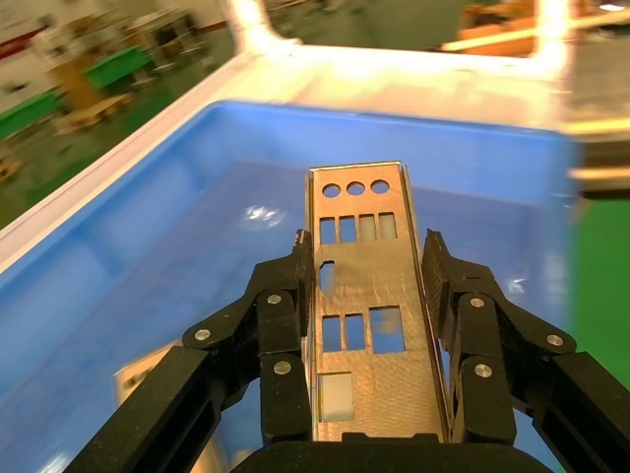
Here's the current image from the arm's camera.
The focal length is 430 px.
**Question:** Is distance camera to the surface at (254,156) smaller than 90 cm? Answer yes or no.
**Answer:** yes

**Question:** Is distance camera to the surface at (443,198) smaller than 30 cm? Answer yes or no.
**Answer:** no

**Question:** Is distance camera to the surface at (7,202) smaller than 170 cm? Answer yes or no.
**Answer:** no

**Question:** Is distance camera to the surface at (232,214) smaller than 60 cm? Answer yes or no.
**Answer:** yes

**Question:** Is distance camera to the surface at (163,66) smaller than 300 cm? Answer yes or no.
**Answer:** no

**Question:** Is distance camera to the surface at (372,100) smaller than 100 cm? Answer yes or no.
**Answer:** yes

